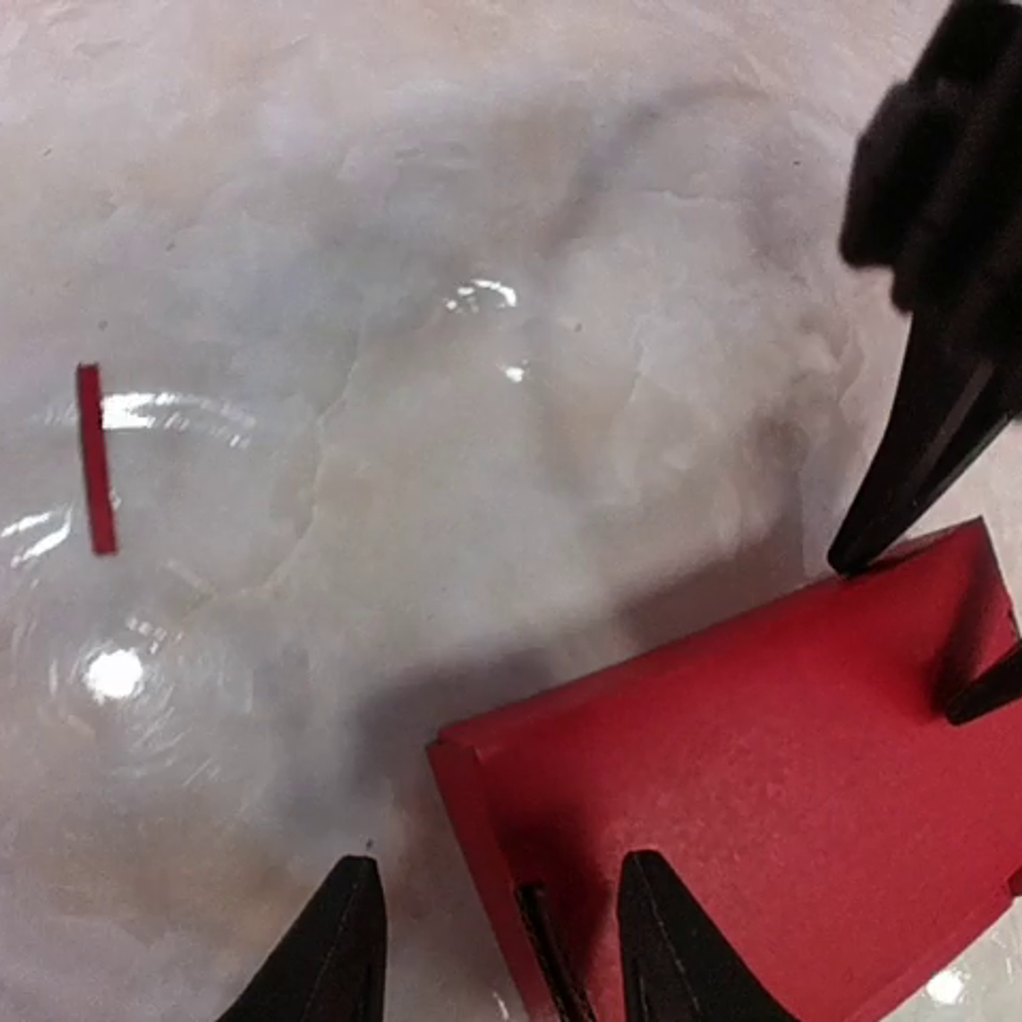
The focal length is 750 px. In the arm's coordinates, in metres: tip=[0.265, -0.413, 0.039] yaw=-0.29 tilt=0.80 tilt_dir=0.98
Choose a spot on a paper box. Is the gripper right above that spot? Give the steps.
Paper box: at (765, 810)
Spot straight below the gripper: (478, 872)
Offset right in the picture ≈ 0.047 m
Offset up in the picture ≈ 0.006 m
Picture right, in the arm's axes = (cos(yaw), sin(yaw)) = (cos(-0.29), sin(-0.29)) = (0.958, -0.286)
Picture up, in the arm's axes = (-sin(yaw), cos(yaw)) = (0.286, 0.958)
Move = offset right × picture right + offset up × picture up = 0.047 × (0.958, -0.286) + 0.006 × (0.286, 0.958) = (0.047, -0.008) m
New position = tip + move = (0.265, -0.413) + (0.047, -0.008) = (0.312, -0.421) m
Distance to move = √(0.047² + (-0.008)²) = 0.048 m
Lined up (within 0.02 m)? 0.048 ≥ 0.02, so no
